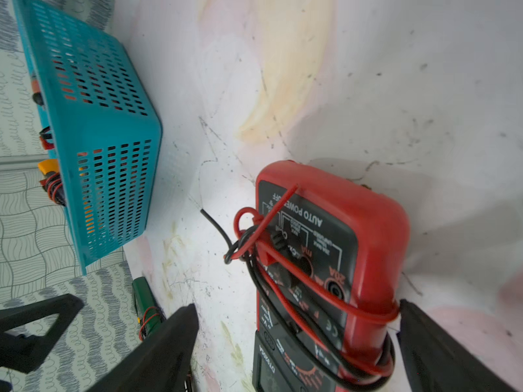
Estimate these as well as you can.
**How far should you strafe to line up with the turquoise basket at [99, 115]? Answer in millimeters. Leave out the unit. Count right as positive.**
-209

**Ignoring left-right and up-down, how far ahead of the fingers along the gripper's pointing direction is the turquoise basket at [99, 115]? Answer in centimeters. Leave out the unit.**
17.9

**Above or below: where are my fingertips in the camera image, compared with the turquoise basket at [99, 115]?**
below

